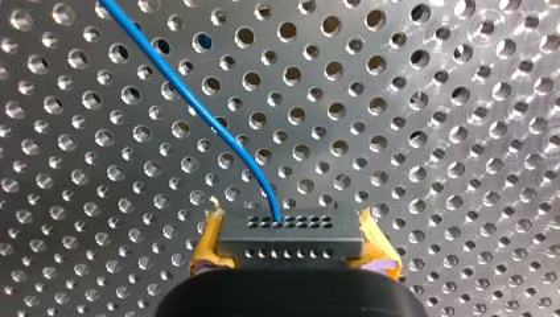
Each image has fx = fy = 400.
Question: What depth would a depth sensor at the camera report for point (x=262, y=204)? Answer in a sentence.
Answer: It's about 22.3 centimetres away.

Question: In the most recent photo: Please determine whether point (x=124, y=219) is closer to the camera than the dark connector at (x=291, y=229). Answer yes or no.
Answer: no

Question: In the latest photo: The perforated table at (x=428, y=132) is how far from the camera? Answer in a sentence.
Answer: I'd say 20.4 centimetres.

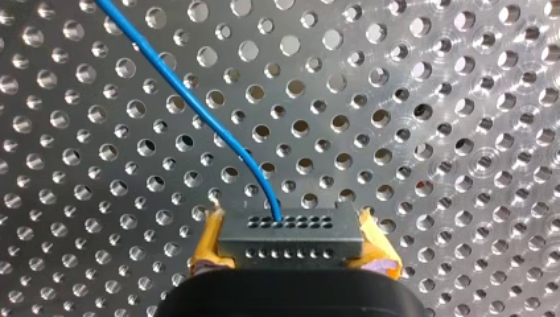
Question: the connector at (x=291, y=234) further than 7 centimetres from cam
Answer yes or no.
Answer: yes

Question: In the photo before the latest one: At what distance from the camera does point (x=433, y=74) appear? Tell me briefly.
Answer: Roughly 19.2 centimetres.

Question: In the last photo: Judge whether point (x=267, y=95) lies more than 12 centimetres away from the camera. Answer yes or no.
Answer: yes

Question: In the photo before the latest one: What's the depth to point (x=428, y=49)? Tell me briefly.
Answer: 18.7 centimetres from the camera.

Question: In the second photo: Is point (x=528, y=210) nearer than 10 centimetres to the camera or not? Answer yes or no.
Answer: no

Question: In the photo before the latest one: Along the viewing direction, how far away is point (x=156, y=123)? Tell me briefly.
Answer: Depth: 20.3 centimetres.

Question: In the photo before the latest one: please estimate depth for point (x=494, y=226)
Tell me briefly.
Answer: Depth: 22.9 centimetres.

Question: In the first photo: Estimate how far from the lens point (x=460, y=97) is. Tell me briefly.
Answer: Roughly 20.2 centimetres from the viewpoint.

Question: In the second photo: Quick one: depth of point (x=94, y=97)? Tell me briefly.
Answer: 19.8 centimetres or so.

